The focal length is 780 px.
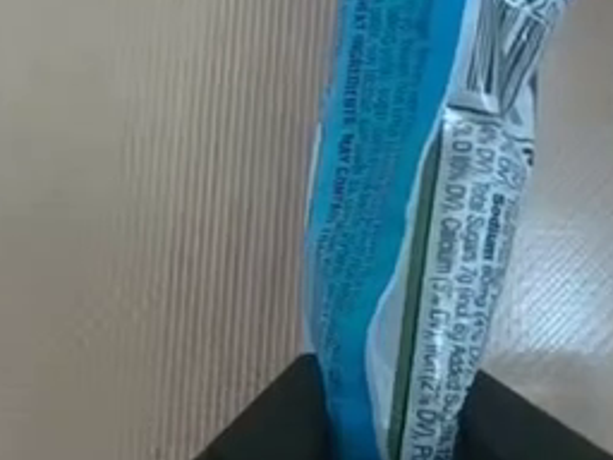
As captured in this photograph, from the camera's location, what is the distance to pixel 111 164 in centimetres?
15.7

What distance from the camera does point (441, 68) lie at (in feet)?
0.273

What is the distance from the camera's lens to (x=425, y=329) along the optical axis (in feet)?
0.277

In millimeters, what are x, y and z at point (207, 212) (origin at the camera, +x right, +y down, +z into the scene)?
(-20, -4, 157)

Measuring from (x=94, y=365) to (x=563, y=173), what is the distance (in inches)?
3.97

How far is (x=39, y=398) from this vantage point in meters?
0.152

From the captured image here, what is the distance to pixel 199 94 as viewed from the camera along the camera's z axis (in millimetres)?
159

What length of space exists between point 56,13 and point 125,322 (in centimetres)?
6.5

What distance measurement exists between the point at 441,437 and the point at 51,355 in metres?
0.094

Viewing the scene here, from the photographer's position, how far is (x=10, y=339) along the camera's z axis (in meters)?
0.153

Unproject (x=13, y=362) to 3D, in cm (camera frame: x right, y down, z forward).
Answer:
(-5.8, 2.6, 15.3)

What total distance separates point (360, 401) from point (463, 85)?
3.6 centimetres

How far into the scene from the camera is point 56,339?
0.503 feet

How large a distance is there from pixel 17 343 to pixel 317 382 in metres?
0.083

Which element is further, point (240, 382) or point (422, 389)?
point (240, 382)

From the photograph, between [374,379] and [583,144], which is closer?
[374,379]

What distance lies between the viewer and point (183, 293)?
15.5 centimetres

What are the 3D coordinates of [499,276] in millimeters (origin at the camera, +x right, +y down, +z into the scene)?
(22, 5, 87)

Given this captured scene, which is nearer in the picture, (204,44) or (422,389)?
(422,389)

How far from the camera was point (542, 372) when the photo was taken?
0.497 ft

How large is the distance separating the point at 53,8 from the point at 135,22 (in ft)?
0.056
